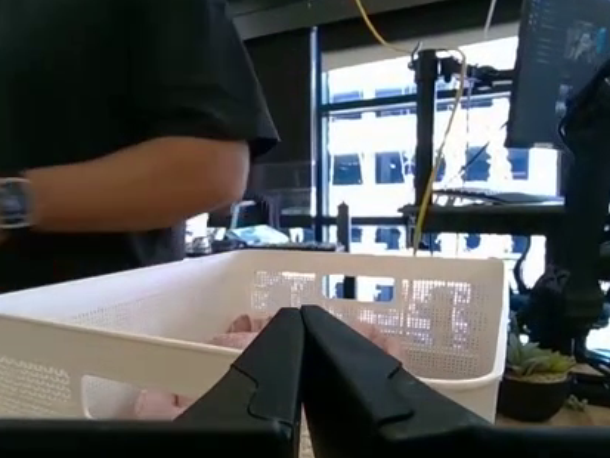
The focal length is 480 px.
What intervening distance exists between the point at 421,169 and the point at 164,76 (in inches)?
38.58

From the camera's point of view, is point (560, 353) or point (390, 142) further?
point (390, 142)

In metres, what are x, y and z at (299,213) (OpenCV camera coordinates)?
(-0.058, -0.113, 3.627)

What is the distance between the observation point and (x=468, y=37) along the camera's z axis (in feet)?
10.274

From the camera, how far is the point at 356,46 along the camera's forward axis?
345.3cm

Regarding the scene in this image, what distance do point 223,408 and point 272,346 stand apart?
0.84 inches

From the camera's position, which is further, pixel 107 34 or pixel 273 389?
pixel 107 34

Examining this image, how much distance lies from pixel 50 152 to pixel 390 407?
0.500 meters

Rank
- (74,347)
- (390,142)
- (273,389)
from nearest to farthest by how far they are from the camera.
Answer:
(273,389) → (74,347) → (390,142)

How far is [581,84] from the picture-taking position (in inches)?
45.33

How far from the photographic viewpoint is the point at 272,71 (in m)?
3.574

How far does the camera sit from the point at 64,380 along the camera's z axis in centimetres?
23.9

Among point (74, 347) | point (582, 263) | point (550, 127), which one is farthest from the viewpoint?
point (550, 127)

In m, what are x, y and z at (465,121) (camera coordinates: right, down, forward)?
(1.045, -0.703, 3.327)

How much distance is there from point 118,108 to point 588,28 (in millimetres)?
1079

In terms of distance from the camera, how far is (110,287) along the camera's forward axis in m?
0.367

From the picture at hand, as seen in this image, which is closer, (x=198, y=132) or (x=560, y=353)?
(x=198, y=132)

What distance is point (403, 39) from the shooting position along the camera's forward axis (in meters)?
3.229

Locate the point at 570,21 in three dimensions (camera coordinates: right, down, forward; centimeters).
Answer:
(55.5, -43.7, 109.4)

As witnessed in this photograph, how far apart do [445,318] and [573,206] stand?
30.8cm

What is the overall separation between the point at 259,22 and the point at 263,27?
4.8cm

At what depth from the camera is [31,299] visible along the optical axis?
0.979 ft

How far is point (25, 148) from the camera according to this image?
462 mm
